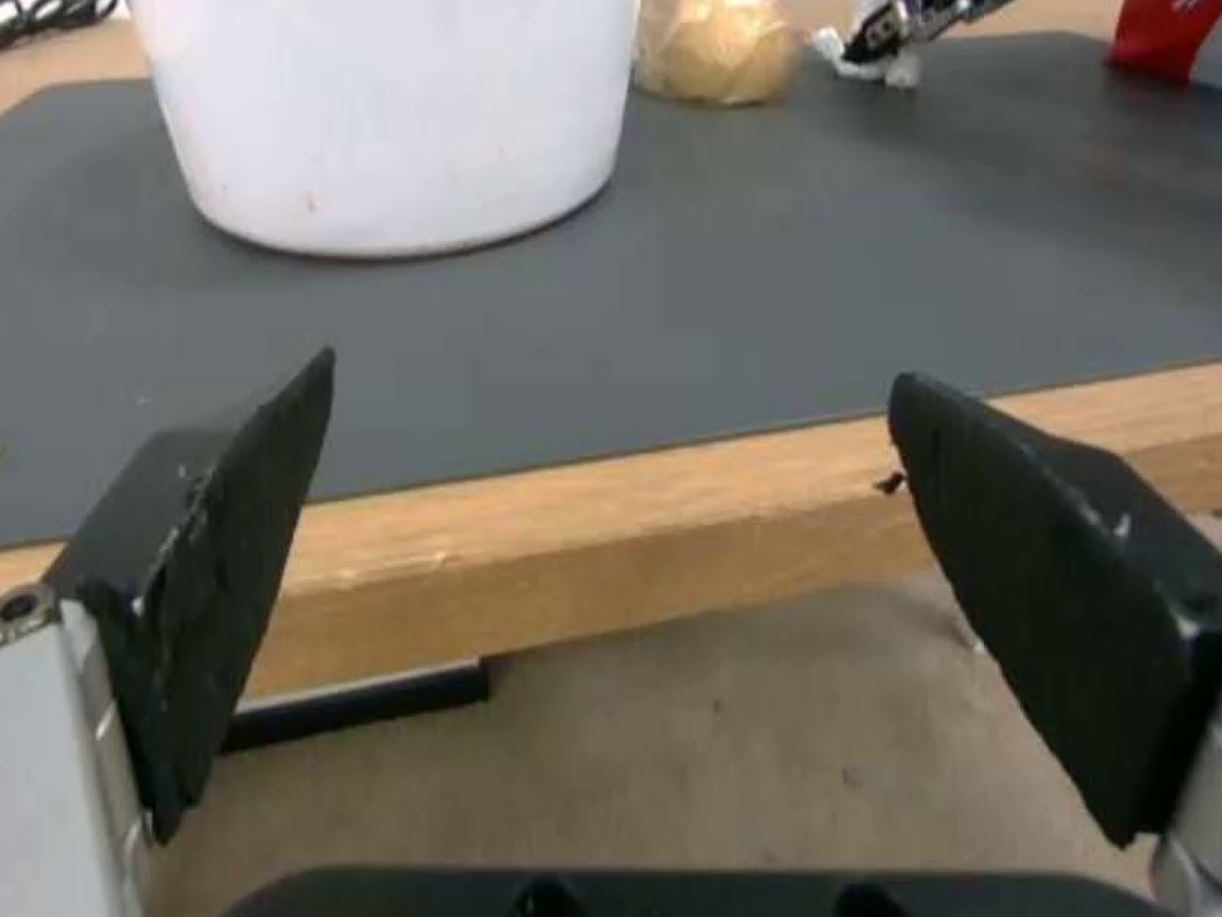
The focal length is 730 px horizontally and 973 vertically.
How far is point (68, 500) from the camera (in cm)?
16.7
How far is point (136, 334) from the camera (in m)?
0.222
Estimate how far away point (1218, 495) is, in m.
0.196
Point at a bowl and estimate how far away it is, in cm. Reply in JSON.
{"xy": [383, 50], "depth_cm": 21.7}
